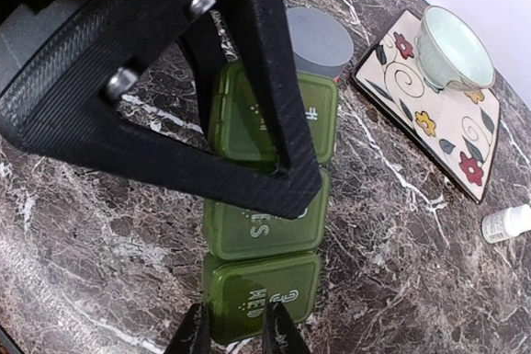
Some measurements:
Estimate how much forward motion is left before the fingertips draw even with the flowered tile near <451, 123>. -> The fingertips would draw level with the flowered tile near <451, 123> after a forward move of 24.1 cm.
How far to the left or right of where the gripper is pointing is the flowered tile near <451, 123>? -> In the left-right direction, the flowered tile near <451, 123> is displaced from the claw by 25.8 cm right.
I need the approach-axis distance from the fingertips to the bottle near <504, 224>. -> The approach depth from the fingertips to the bottle near <504, 224> is about 13.0 cm.
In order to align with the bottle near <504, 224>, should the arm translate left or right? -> With respect to the fingers, the bottle near <504, 224> is located on the right.
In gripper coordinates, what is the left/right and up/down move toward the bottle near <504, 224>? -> The in-plane displacement from the gripper axis to the bottle near <504, 224> amounts to 28.8 cm right and 8.6 cm down.
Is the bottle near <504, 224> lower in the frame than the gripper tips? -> No.
